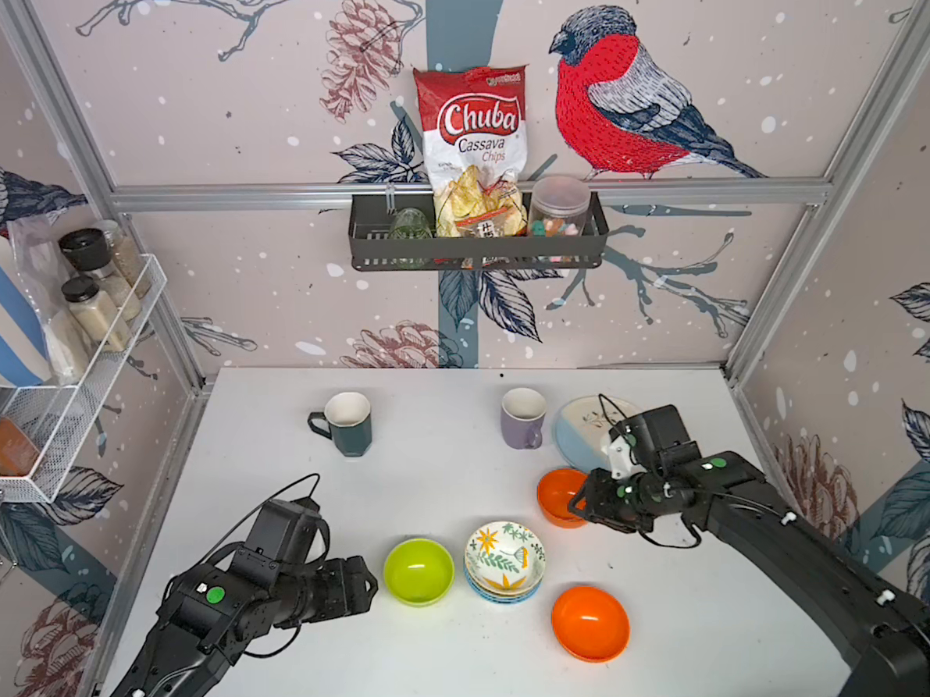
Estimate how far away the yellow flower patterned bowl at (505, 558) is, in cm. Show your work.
Edge pixels: (477, 530), (533, 586)
Physical size ≈ 12.0 cm
Apparent size = sqrt((533 - 477)^2 + (586 - 530)^2) = 79 px
Focal length ≈ 570 px
Distance = focal length * physical size / apparent size = 570 * 12.0 / 79 = 86.6 cm
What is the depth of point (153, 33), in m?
0.78
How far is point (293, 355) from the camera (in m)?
1.24
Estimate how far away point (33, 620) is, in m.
0.80
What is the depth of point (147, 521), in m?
1.06
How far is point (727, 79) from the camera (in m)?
0.84
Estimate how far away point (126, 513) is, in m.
1.02
